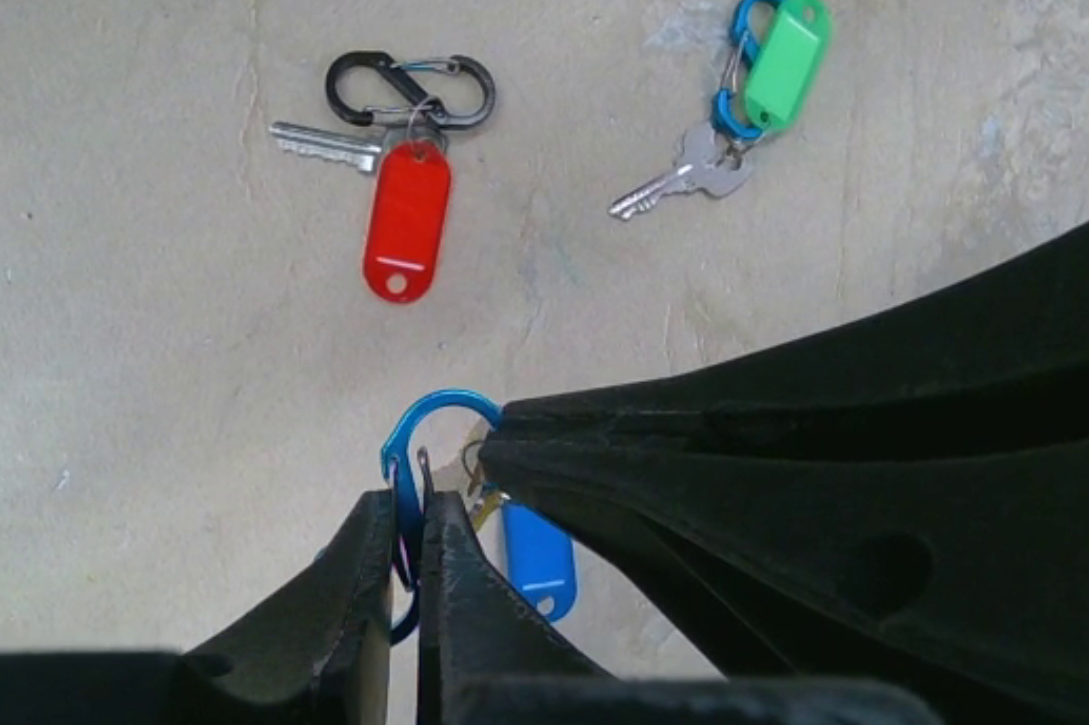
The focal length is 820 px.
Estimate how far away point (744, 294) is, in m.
0.283
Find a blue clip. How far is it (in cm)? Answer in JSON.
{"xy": [746, 43], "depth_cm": 27.2}
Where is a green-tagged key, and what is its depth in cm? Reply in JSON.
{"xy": [782, 70], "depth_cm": 27.0}
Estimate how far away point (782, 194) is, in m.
0.284
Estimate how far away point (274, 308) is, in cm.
24.5
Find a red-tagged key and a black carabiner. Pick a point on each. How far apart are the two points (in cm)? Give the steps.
Red-tagged key: pixel (399, 249), depth ≈ 24.9 cm
Black carabiner: pixel (428, 106), depth ≈ 24.5 cm
Offset across the image ≈ 4.3 cm
Depth offset = 24.9 − 24.5 = 0.4 cm
Distance = √(offset across the image² + depth offset²) = √(4.3² + 0.4²) = 4.3 cm
